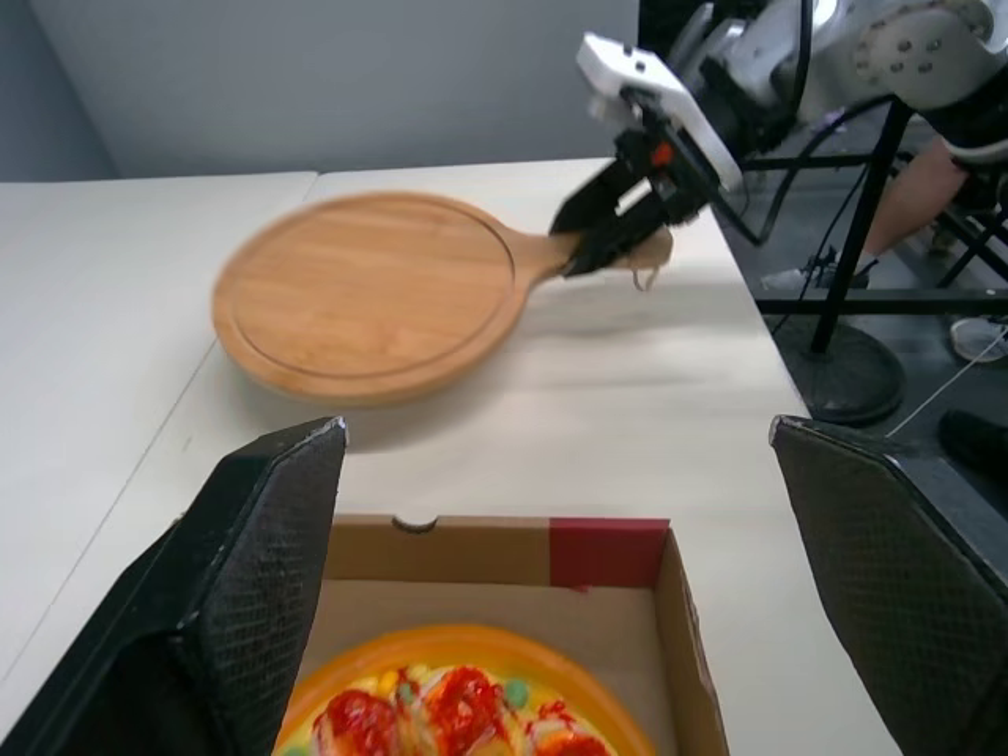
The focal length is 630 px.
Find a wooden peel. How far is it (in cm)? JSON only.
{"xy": [369, 298], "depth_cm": 39.4}
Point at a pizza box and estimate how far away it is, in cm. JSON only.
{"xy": [596, 589], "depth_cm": 29.0}
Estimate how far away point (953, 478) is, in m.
0.07
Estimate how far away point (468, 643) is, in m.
0.26
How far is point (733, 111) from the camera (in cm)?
33.6
